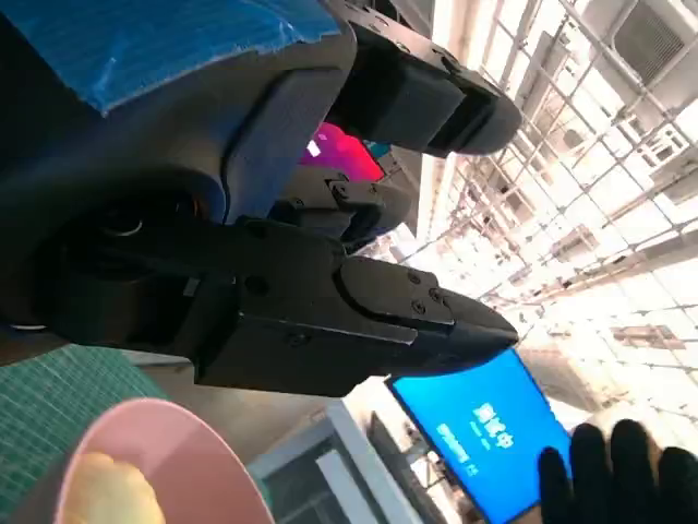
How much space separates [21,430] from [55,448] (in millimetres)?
27

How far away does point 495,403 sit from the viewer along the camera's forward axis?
3.759ft

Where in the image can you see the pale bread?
(108, 491)

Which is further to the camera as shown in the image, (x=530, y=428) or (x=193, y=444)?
(x=530, y=428)

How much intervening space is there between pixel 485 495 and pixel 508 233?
11.752 feet

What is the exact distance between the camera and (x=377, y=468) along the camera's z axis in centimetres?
100.8

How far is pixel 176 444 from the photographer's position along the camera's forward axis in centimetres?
30.8

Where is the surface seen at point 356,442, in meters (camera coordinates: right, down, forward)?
(0.021, 0.432, 1.037)

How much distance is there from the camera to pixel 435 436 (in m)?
1.14

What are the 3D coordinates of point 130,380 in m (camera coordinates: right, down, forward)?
(-0.221, 0.118, 0.433)

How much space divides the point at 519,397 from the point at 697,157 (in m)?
2.17

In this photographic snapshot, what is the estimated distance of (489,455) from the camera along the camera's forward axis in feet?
3.71

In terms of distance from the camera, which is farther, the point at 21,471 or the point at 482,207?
the point at 482,207

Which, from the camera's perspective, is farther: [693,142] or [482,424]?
[693,142]

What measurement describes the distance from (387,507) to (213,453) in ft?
2.65

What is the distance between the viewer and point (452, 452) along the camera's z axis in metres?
1.14

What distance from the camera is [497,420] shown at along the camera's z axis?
1.14 m

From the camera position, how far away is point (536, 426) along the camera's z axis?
1136 mm
